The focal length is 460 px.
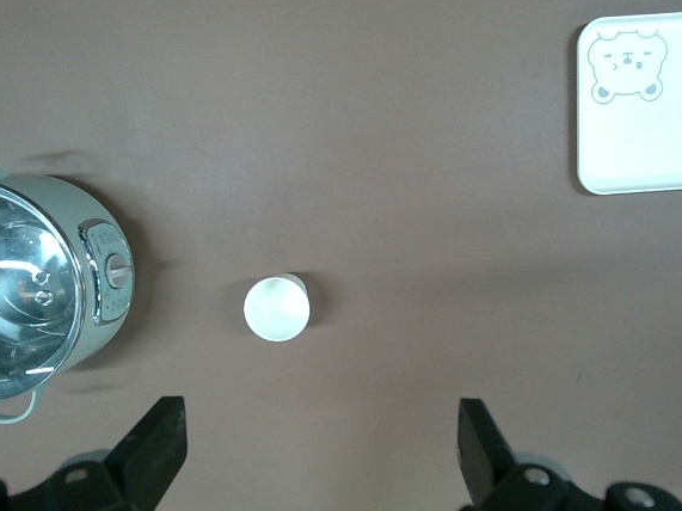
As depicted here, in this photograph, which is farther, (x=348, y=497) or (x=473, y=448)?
(x=348, y=497)

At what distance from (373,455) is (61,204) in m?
0.514

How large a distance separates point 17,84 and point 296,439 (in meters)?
0.597

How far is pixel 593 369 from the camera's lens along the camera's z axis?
641 mm

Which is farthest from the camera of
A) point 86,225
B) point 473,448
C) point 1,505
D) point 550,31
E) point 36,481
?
point 36,481

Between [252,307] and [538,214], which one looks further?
[538,214]

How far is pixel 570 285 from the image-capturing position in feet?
2.047

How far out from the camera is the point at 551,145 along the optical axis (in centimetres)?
59.7

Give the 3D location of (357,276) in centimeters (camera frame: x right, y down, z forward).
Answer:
(2.3, 2.8, 62.5)

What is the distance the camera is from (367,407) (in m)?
0.652

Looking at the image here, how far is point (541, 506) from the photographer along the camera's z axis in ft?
0.308

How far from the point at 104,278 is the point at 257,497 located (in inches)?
15.18

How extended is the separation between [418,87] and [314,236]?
0.235 meters

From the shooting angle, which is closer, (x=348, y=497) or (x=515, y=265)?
(x=515, y=265)

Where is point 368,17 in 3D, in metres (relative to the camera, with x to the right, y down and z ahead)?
(0.035, -0.300, 0.575)

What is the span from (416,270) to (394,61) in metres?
0.272

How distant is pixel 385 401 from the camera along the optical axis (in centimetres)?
65.0

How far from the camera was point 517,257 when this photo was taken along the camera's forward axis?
61.9 centimetres

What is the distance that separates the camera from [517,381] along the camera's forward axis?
64.4 cm

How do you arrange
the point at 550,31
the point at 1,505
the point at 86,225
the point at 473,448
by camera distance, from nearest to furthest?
1. the point at 1,505
2. the point at 473,448
3. the point at 86,225
4. the point at 550,31

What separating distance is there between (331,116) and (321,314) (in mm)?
263

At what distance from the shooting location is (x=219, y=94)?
590 millimetres

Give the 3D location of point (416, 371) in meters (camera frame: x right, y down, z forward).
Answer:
(0.105, 0.162, 0.643)
